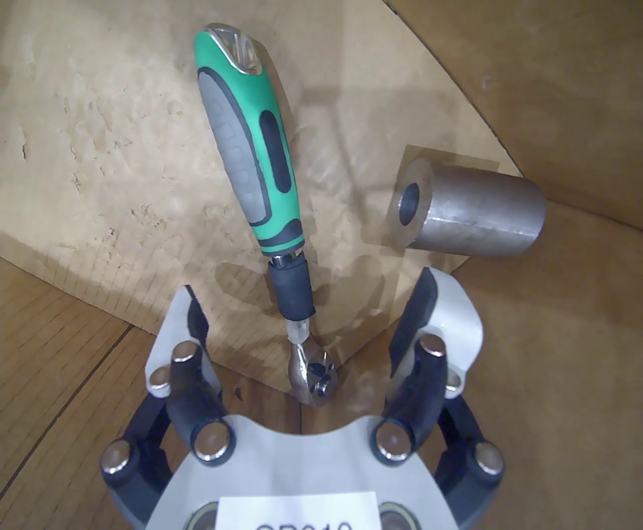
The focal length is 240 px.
Operator: Find the distance between the grey metal tube at [471, 217] and the ratchet wrench at [250, 150]. Answer in centimetres.
Robot: 9
Operator: Set the gripper width for the grey metal tube at [471, 217]: how wide is it (centimetres)?
Robot: 4
Operator: In the real world, how long is the grey metal tube at [471, 217] (centimetres)?
Robot: 7
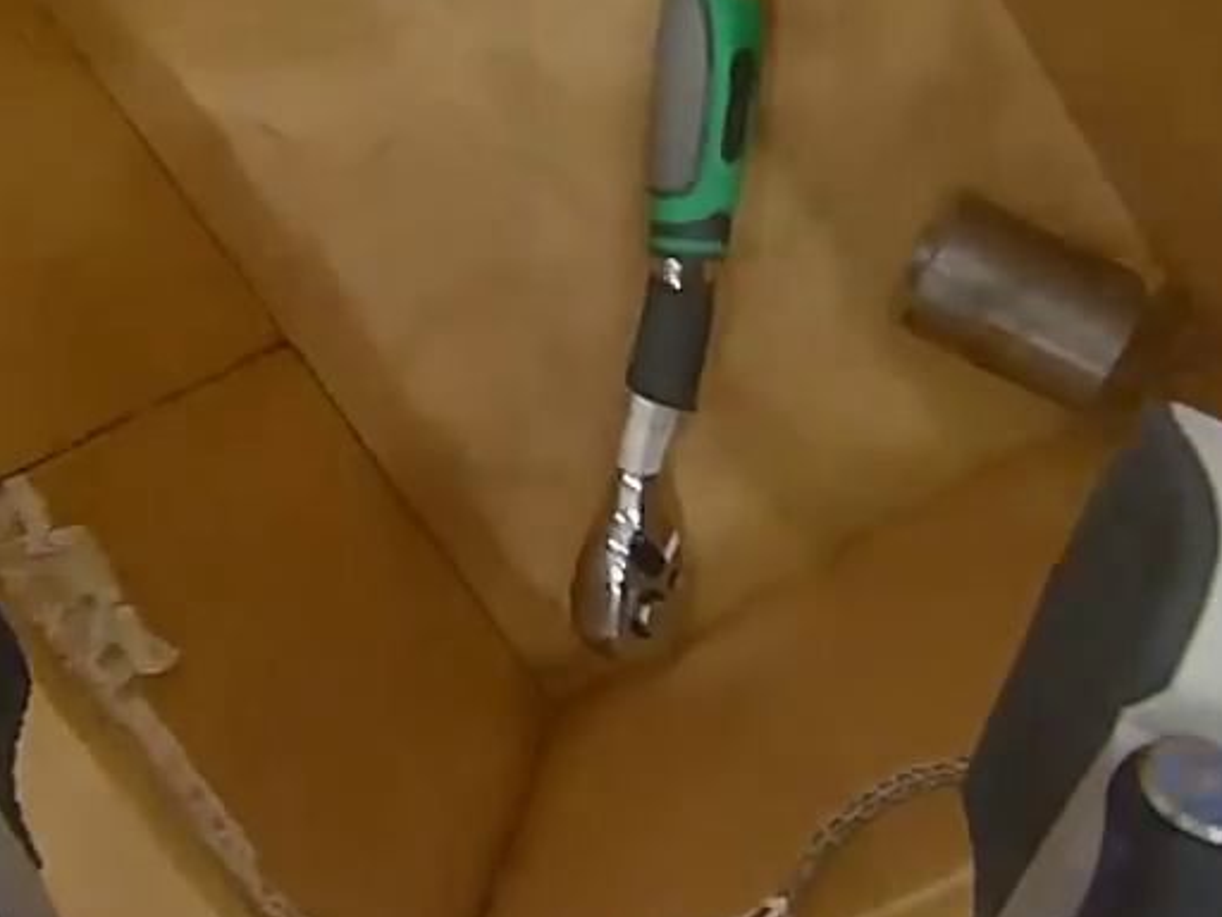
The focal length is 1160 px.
Operator: Find the distance between the short metal socket at [1022, 299] and the green-handled ratchet wrench at [676, 259]. Answer in centimetres.
Robot: 9
Operator: Set the gripper width for the short metal socket at [1022, 299]: how wide is it (centimetres)?
Robot: 4
Operator: In the real world, how long is the short metal socket at [1022, 299] (centimetres)?
Robot: 6
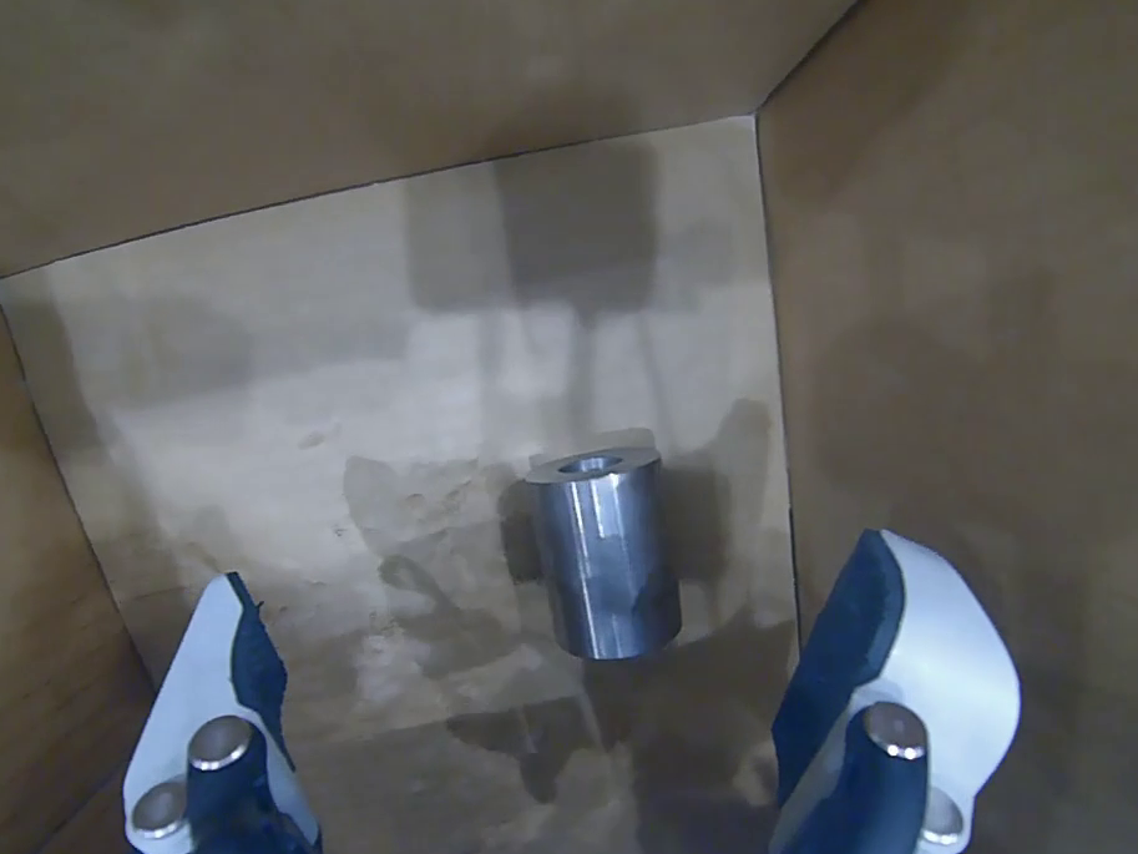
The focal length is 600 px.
Operator: Set the gripper width for the metal cylinder at [600, 556]: how wide is it (centimetres)?
Robot: 3
Operator: In the real world, how long is the metal cylinder at [600, 556] (centimetres)?
Robot: 6
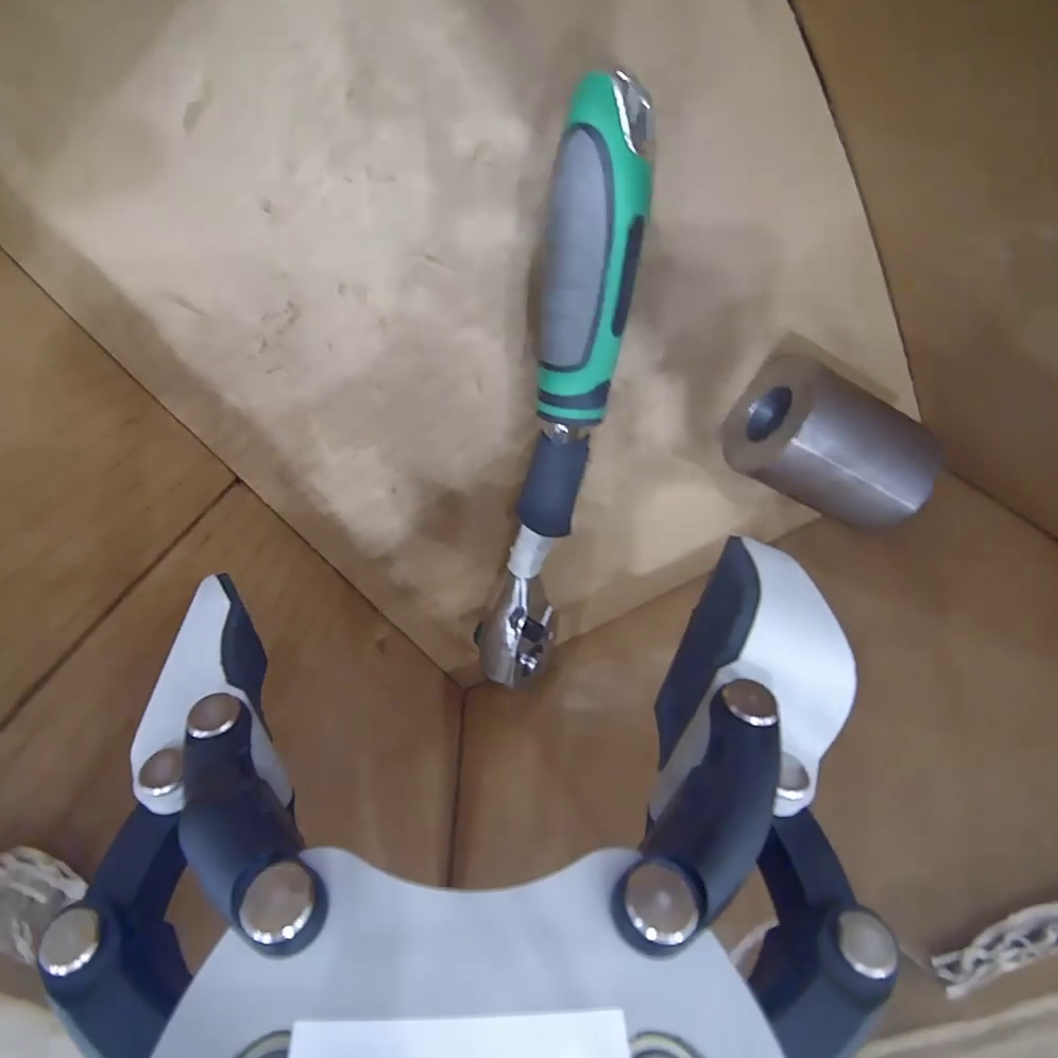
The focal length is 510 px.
Operator: Set the gripper width for the short metal cylinder at [834, 454]: how wide is it (centimetres)?
Robot: 4
Operator: In the real world, how long is the short metal cylinder at [834, 454] (centimetres)?
Robot: 6
